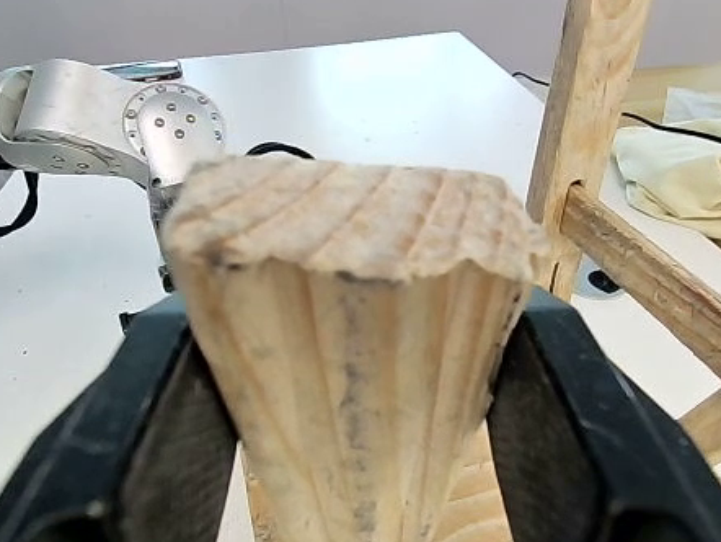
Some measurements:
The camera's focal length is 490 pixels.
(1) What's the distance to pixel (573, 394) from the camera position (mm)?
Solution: 61
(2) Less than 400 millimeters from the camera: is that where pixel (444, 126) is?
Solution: Nope.
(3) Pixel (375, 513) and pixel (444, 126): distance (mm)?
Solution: 592
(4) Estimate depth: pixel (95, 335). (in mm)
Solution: 385
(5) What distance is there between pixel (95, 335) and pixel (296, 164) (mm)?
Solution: 371
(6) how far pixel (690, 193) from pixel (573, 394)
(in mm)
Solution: 470
